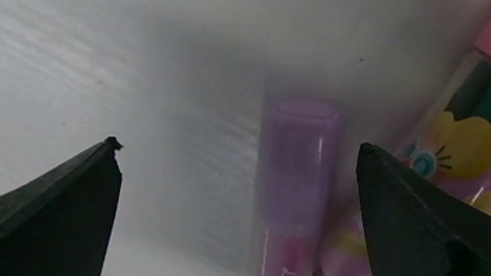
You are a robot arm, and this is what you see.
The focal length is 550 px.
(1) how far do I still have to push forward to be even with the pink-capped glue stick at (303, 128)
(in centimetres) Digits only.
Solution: 1.7
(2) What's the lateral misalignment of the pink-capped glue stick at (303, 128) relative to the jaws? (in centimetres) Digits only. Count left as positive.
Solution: -2.0
